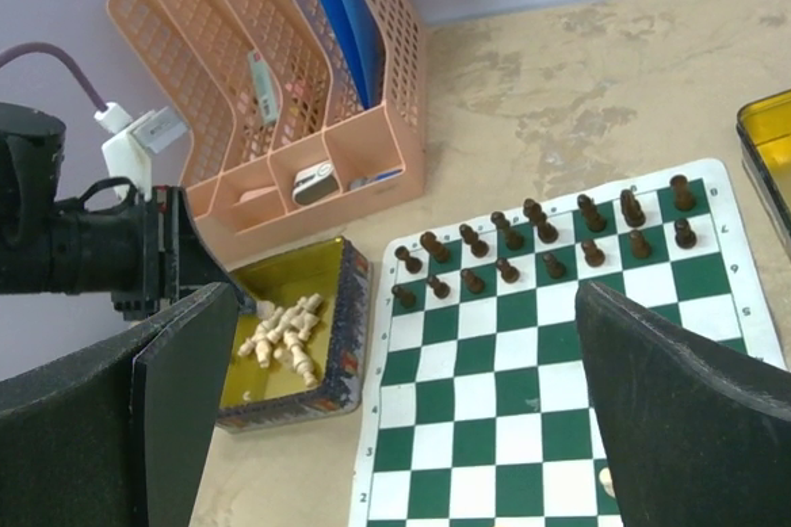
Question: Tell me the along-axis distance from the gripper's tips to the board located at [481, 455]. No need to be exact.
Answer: roughly 0.07 metres

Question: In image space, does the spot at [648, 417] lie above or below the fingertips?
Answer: below

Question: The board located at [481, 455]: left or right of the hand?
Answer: right

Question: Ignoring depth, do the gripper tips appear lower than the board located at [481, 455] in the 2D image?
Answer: no

